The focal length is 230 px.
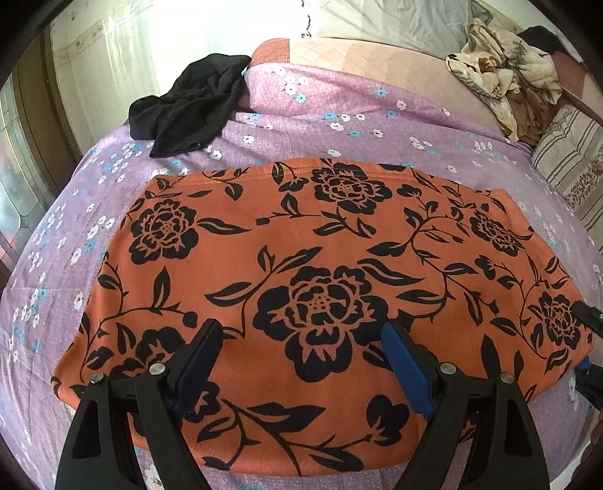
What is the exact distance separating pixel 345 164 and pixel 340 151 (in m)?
0.095

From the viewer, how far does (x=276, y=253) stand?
158 mm

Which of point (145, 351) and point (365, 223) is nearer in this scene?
point (145, 351)

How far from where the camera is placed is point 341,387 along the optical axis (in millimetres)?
97

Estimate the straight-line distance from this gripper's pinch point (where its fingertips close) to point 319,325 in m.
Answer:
0.015

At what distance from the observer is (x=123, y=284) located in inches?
5.38

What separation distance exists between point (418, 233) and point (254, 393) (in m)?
0.165

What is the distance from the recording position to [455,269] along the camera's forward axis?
0.144 meters

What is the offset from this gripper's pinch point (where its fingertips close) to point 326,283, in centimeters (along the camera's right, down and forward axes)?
(1.6, -2.0, 0.9)

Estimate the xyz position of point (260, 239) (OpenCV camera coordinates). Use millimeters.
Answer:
(-29, -14, 166)

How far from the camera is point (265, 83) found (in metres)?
0.385

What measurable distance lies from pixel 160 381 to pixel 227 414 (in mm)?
45

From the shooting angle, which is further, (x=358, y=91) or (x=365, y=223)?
(x=358, y=91)

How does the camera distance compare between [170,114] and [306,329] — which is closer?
[306,329]

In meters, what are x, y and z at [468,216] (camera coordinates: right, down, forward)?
(0.177, -0.045, 0.193)

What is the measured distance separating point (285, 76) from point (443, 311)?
1.658ft

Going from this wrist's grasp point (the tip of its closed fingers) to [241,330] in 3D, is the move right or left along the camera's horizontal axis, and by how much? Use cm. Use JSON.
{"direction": "left", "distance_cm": 3.3}

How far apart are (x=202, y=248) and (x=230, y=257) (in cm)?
2.6

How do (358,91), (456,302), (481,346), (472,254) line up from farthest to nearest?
1. (358,91)
2. (472,254)
3. (456,302)
4. (481,346)

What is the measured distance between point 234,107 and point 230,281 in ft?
1.375

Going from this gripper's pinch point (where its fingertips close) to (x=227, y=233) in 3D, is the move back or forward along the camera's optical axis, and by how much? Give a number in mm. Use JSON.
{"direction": "forward", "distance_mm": 39}

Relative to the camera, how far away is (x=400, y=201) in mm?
203

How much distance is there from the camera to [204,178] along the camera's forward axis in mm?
222

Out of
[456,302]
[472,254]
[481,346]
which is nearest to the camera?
[481,346]

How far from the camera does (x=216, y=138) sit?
1.107ft

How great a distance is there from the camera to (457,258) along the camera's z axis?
5.96 inches

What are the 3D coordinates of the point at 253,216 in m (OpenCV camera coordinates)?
(-0.039, -0.034, 0.183)
